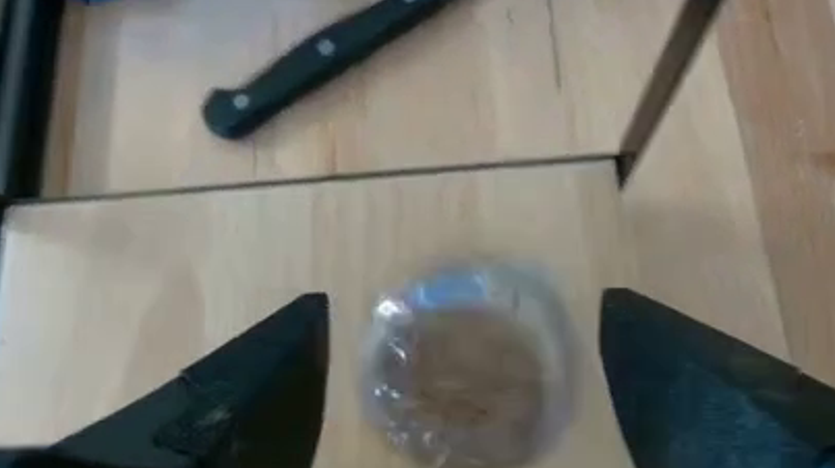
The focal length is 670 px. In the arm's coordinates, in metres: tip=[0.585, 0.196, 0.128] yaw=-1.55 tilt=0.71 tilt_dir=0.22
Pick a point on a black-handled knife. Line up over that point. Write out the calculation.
Black-handled knife: at (405, 1)
Going straight down, the gripper lands at: (498, 370)
Gap right in the picture ≈ -0.032 m
Gap up in the picture ≈ 0.150 m
Picture right, in the arm's axes = (cos(yaw), sin(yaw)) = (cos(-1.55), sin(-1.55)) = (0.021, -1.000)
Picture up, in the arm's axes = (-sin(yaw), cos(yaw)) = (1.000, 0.021)
Move = gap right · picture right + gap up · picture up = -0.032 · (0.021, -1.000) + 0.150 · (1.000, 0.021) = (0.149, 0.035) m
New position = tip + move = (0.585, 0.196) + (0.149, 0.035) = (0.734, 0.231) m
Length of the move = √(0.149² + 0.035²) = 0.153 m
Already lined up (within 0.02 m)? 0.153 ≥ 0.02, so no
